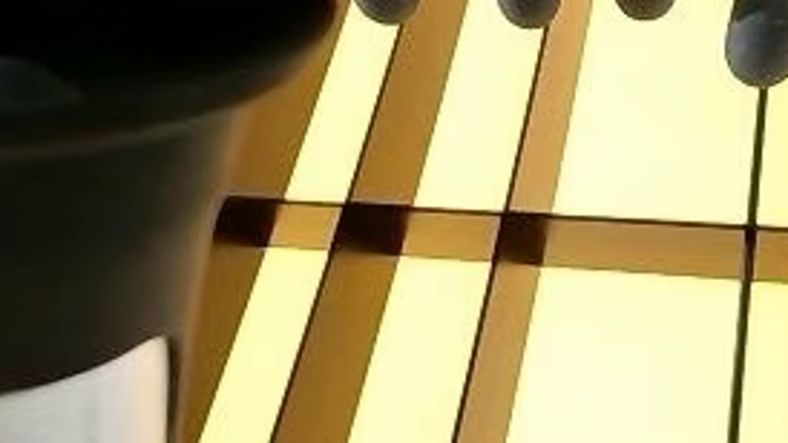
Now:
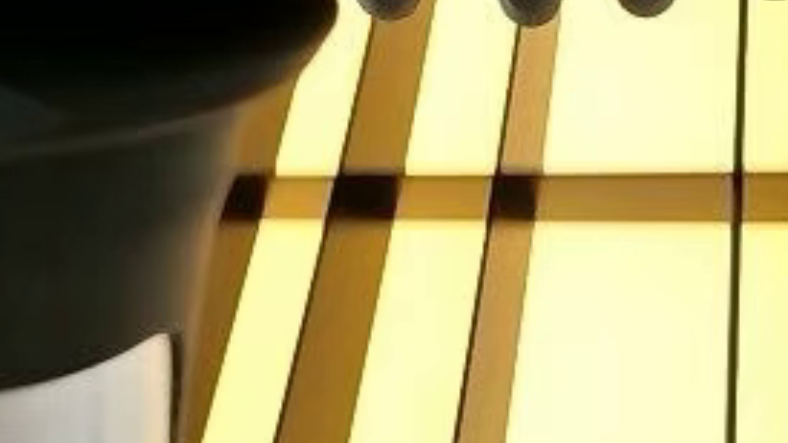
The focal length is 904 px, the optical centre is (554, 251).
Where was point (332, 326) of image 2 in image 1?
[331, 353]
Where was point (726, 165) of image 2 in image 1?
[739, 218]
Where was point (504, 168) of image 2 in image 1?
[513, 208]
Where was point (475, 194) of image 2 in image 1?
[483, 232]
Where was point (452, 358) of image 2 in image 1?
[449, 394]
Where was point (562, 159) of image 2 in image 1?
[573, 204]
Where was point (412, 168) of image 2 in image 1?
[421, 202]
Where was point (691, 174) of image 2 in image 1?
[703, 223]
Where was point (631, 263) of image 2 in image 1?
[635, 309]
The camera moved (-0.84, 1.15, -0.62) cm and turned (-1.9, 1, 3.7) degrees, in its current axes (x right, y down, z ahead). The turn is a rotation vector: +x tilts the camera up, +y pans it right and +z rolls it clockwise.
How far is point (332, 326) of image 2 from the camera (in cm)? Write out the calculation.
Same point in image 1: (331, 353)
Lens distortion: small
With the camera's turn undone = (331, 353) rotated by (1.9, -1, -3.7) degrees = (321, 338)
Parallax in y = 338 − 326 = 12 px
Pixels from centre = 338 − 251 = 87 px
Depth = (focal length × move down − pixels from centre × move ahead) ÷ parallax = (904 × 1.15 − 87 × (-0.62)) ÷ 12 = (1039.6 − (-53.94)) ÷ 12 = 1093.54 ÷ 12 = 91.1 cm
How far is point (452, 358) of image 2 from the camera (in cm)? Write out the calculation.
Same point in image 1: (449, 394)
Lens distortion: small
With the camera's turn undone = (449, 394) rotated by (1.9, -1, -3.7) degrees = (442, 371)
Parallax in y = 371 − 358 = 13 px
Pixels from centre = 371 − 251 = 120 px
Depth = (focal length × move down − pixels from centre × move ahead) ÷ parallax = (904 × 1.15 − 120 × (-0.62)) ÷ 13 = (1039.6 − (-74.4)) ÷ 13 = 1114 ÷ 13 = 85.7 cm
